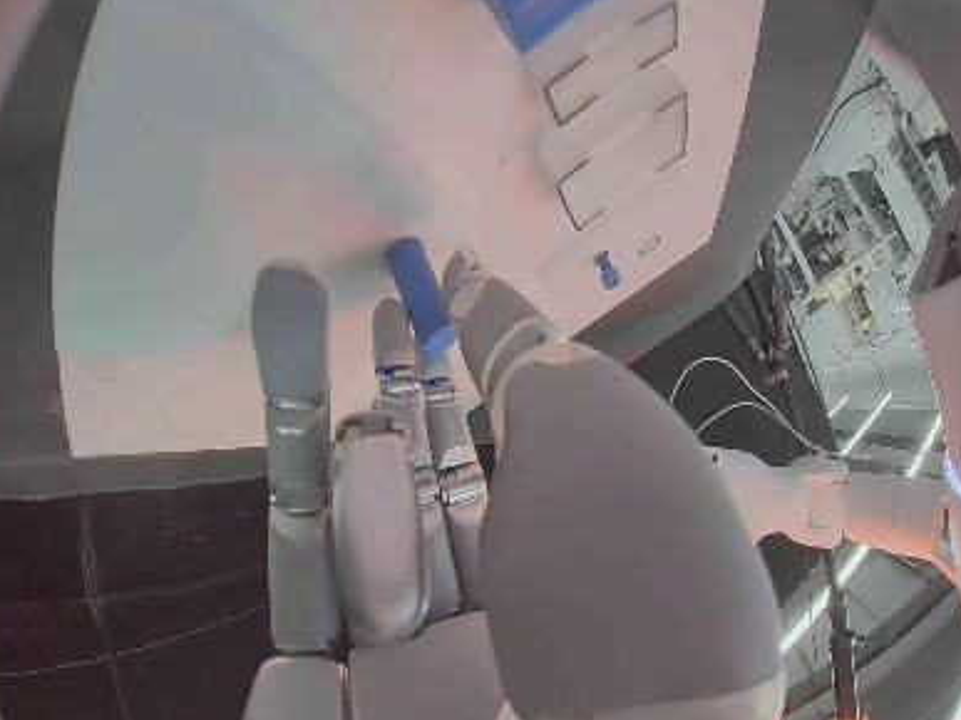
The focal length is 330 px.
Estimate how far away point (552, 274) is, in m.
0.225
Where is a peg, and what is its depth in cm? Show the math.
Location: (420, 299)
Opposite edges: (400, 242), (443, 350)
Apparent span = sqrt((443 - 400)**2 + (350 - 242)**2) = 116 px
Physical span ~ 4.3 cm
Distance from the camera = focal length * physical span / apparent span = 330 * 4.3 / 116 = 12.2 cm
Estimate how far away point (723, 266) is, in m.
0.437
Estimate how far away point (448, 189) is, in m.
0.126
